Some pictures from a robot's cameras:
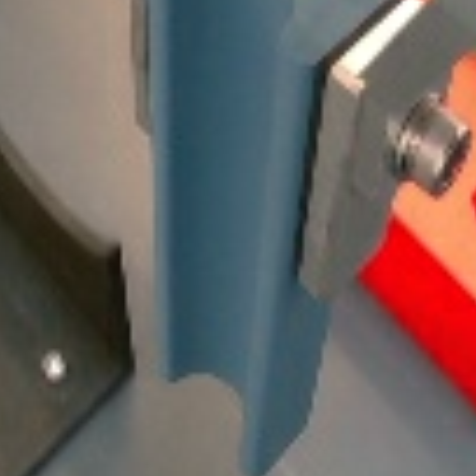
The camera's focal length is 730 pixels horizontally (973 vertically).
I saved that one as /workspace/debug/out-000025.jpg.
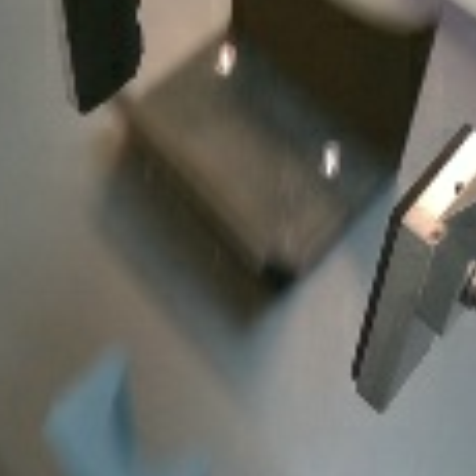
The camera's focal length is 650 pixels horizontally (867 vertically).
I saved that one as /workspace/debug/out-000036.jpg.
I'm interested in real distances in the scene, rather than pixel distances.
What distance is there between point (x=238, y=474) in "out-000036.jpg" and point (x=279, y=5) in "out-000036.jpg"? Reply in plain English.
18.6 centimeters
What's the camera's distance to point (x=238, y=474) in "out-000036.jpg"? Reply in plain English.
25.9 centimeters from the camera.
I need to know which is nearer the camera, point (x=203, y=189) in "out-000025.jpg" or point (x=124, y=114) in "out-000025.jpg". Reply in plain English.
That's point (x=203, y=189) in "out-000025.jpg".
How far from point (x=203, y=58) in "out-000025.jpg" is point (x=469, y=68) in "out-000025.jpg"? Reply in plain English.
Approximately 29.2 centimeters.
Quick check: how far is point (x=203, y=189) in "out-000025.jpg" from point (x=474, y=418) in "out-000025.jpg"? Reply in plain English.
It's about 23.9 centimeters.
